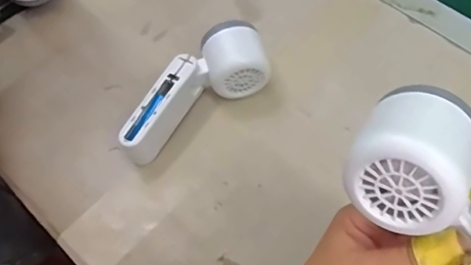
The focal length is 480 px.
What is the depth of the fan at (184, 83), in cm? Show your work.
Edge pixels: (118, 138), (262, 43)
True size ≈ 16.3 cm
Apparent size = √((262 − 118)² + (138 − 43)²) = 173 px
Depth = focal length × true size ÷ apparent size = 480 × 16.3 ÷ 173 = 45.2 cm
